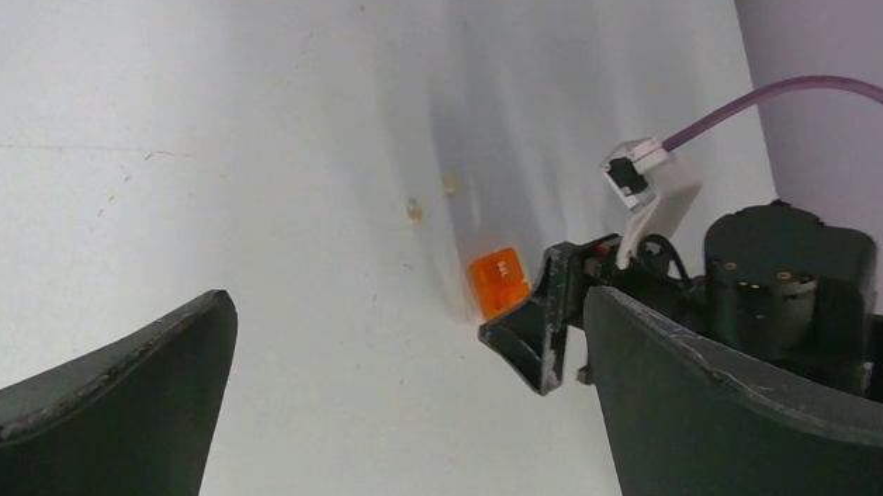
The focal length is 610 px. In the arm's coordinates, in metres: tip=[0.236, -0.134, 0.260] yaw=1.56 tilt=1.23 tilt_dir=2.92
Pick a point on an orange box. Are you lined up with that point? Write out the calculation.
Orange box: pixel (495, 270)
Where the gripper would land if lowered vertically: (194, 372)
Offset right in the picture: about 0.212 m
Offset up in the picture: about 0.083 m
Picture right, in the arm's axes = (cos(yaw), sin(yaw)) = (cos(1.56), sin(1.56)) = (0.011, 1.000)
Picture up, in the arm's axes = (-sin(yaw), cos(yaw)) = (-1.000, 0.011)
Move = offset right * picture right + offset up * picture up = 0.212 * (0.011, 1.000) + 0.083 * (-1.000, 0.011) = (-0.081, 0.213) m
Target = tip + move = (0.236, -0.134) + (-0.081, 0.213) = (0.155, 0.079) m
Distance to move = sqrt((-0.081)^2 + 0.213^2) = 0.228 m
Lined up (within 0.02 m)? 0.228 >= 0.02, so no
